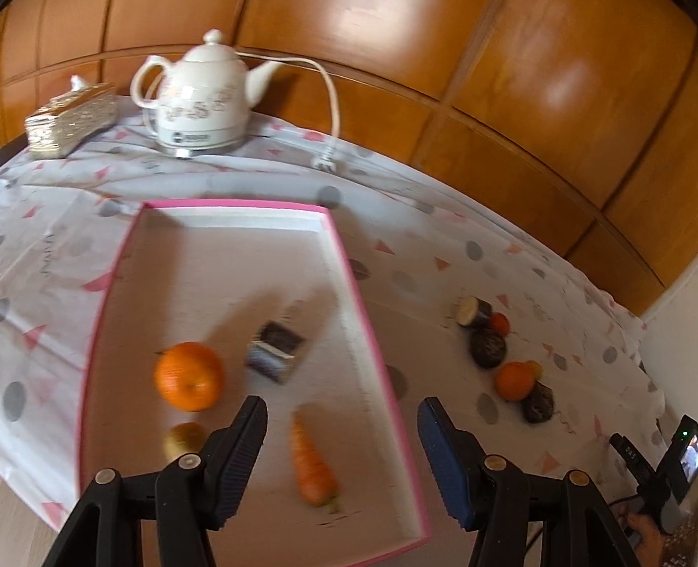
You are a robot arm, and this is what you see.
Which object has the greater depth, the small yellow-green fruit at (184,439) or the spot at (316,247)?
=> the spot at (316,247)
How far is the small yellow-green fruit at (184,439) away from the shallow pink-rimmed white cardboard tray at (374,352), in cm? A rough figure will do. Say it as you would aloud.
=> thirteen centimetres
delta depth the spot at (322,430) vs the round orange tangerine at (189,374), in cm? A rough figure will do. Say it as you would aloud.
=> four centimetres
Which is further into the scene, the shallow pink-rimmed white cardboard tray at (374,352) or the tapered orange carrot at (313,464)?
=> the shallow pink-rimmed white cardboard tray
